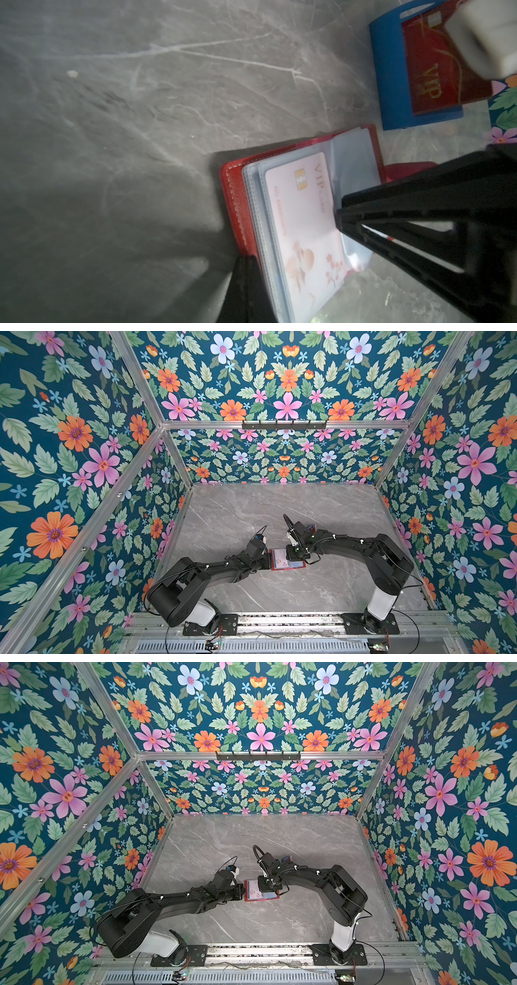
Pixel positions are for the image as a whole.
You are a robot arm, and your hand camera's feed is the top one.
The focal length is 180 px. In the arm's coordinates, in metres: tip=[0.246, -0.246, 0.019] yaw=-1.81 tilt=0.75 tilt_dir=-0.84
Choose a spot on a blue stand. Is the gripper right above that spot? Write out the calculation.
Blue stand: pixel (392, 83)
Going straight down, the gripper lands at: (238, 260)
Gap right in the image ~ 0.154 m
Gap up in the image ~ 0.131 m
Image right, in the arm's axes = (cos(yaw), sin(yaw)) = (cos(-1.81), sin(-1.81)) = (-0.237, -0.972)
Image up, in the arm's axes = (-sin(yaw), cos(yaw)) = (0.972, -0.237)
Move = gap right * image right + gap up * image up = 0.154 * (-0.237, -0.972) + 0.131 * (0.972, -0.237) = (0.091, -0.181) m
New position = tip + move = (0.246, -0.246) + (0.091, -0.181) = (0.337, -0.427) m
Length of the move = sqrt(0.091**2 + (-0.181)**2) = 0.203 m
Lined up (within 0.02 m)? 0.203 >= 0.02, so no
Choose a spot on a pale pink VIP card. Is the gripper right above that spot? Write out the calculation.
Pale pink VIP card: pixel (302, 213)
Going straight down, the gripper lands at: (238, 260)
Gap right in the image ~ 0.039 m
Gap up in the image ~ 0.023 m
Image right, in the arm's axes = (cos(yaw), sin(yaw)) = (cos(-1.81), sin(-1.81)) = (-0.237, -0.972)
Image up, in the arm's axes = (-sin(yaw), cos(yaw)) = (0.972, -0.237)
Move = gap right * image right + gap up * image up = 0.039 * (-0.237, -0.972) + 0.023 * (0.972, -0.237) = (0.013, -0.043) m
New position = tip + move = (0.246, -0.246) + (0.013, -0.043) = (0.259, -0.289) m
Length of the move = sqrt(0.013**2 + (-0.043)**2) = 0.045 m
Lined up (within 0.02 m)? 0.045 >= 0.02, so no
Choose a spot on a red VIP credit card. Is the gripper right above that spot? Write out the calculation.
Red VIP credit card: pixel (436, 70)
Going straight down, the gripper lands at: (238, 260)
Gap right in the image ~ 0.179 m
Gap up in the image ~ 0.138 m
Image right, in the arm's axes = (cos(yaw), sin(yaw)) = (cos(-1.81), sin(-1.81)) = (-0.237, -0.972)
Image up, in the arm's axes = (-sin(yaw), cos(yaw)) = (0.972, -0.237)
Move = gap right * image right + gap up * image up = 0.179 * (-0.237, -0.972) + 0.138 * (0.972, -0.237) = (0.092, -0.207) m
New position = tip + move = (0.246, -0.246) + (0.092, -0.207) = (0.338, -0.453) m
Length of the move = sqrt(0.092**2 + (-0.207)**2) = 0.227 m
Lined up (within 0.02 m)? 0.227 >= 0.02, so no
